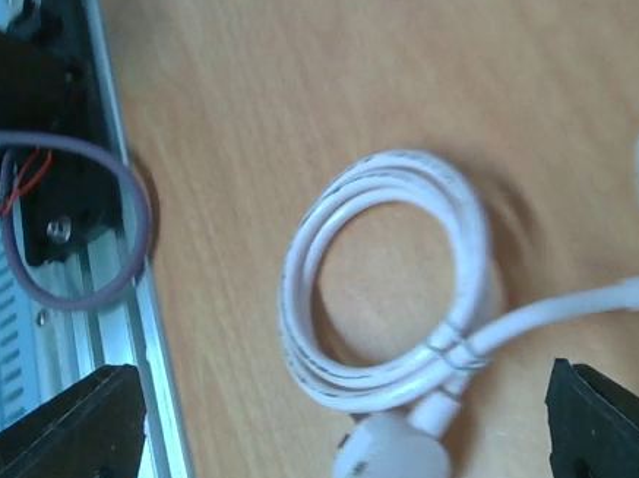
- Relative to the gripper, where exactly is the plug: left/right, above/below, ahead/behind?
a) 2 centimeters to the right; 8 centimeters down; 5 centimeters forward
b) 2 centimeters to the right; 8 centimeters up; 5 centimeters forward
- a) 2 centimeters to the right; 8 centimeters down; 5 centimeters forward
